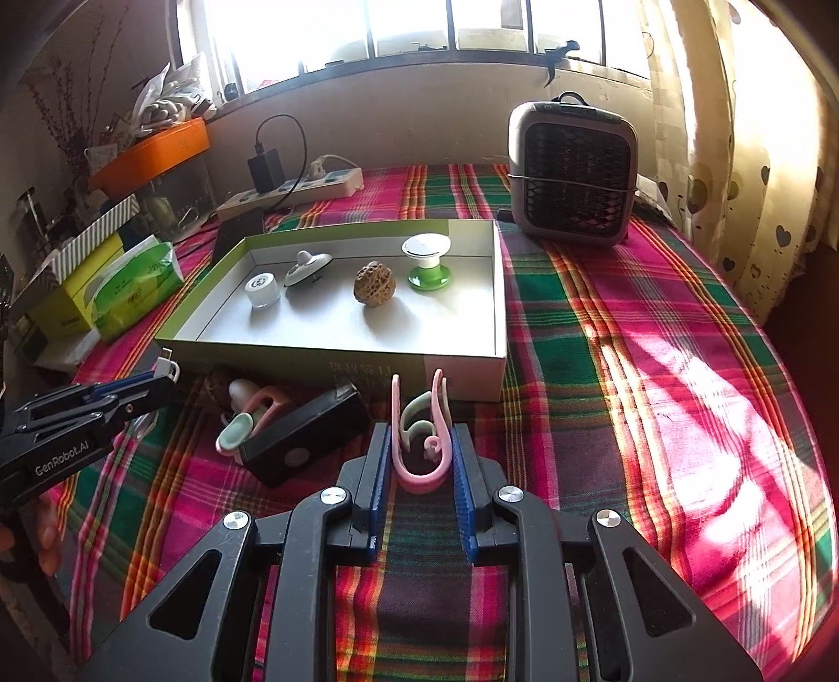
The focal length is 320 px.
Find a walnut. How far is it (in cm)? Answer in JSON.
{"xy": [374, 287], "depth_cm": 21.4}
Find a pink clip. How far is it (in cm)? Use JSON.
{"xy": [438, 444], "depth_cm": 11.4}
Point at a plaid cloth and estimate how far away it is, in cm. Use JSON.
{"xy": [648, 401], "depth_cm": 15.2}
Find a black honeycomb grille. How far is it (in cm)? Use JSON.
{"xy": [557, 152], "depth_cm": 21.2}
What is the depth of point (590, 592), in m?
0.053
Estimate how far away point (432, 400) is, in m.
0.124
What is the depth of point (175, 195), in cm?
43.9
